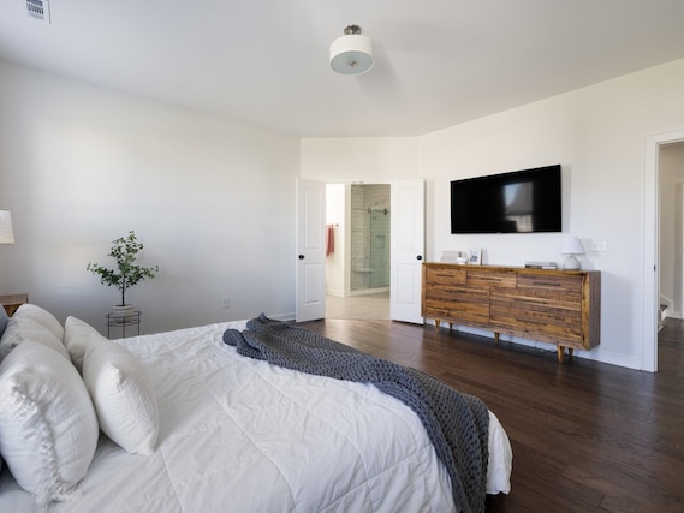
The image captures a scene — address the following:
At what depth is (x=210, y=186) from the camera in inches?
161

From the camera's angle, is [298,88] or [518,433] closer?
[518,433]

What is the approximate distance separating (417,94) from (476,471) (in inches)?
130

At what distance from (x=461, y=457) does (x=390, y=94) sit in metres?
3.25

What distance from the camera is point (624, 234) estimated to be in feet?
10.5

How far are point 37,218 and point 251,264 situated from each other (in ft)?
7.15

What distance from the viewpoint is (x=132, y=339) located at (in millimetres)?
1955

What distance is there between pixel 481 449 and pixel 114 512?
119cm

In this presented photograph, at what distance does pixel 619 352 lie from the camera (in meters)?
3.24

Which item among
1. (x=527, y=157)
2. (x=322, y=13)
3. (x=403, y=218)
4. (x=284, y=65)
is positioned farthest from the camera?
(x=403, y=218)

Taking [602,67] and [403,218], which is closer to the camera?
[602,67]

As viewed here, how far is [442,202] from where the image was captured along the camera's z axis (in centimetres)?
466

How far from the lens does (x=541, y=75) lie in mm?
3147

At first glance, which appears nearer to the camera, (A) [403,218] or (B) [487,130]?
(B) [487,130]

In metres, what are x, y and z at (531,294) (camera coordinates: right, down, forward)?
(1.82, 0.37, 3.40)

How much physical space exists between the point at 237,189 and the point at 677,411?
445 cm

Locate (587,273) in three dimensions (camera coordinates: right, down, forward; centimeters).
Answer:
(211, 15, 306)

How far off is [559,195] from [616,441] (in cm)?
237

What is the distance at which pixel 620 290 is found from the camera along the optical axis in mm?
3237

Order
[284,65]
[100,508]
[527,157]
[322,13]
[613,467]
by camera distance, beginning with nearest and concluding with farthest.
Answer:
[100,508], [613,467], [322,13], [284,65], [527,157]

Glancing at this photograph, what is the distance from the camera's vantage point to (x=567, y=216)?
3551mm

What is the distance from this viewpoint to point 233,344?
1.88m

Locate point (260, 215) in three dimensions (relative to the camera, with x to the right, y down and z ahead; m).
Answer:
(-1.09, -0.54, 4.55)
